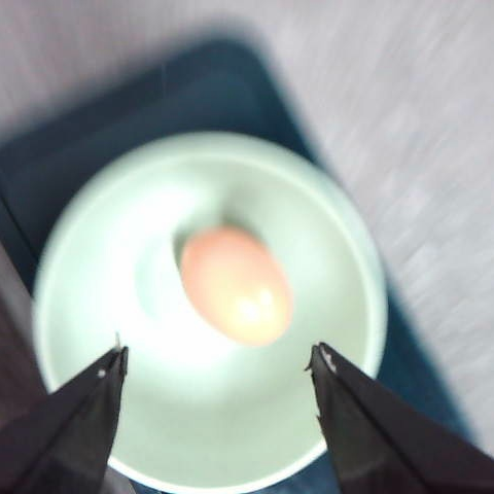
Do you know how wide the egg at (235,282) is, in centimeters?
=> roughly 6.7 cm
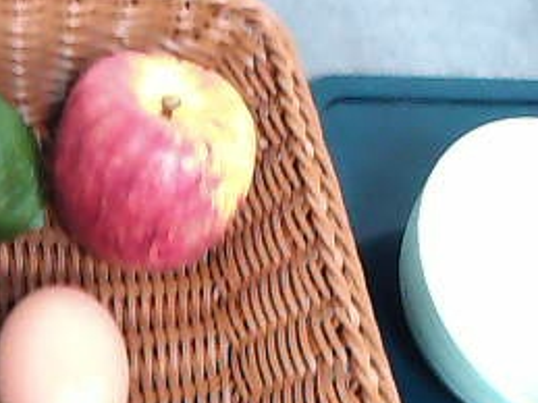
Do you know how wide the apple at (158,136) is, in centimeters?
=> roughly 6.8 cm
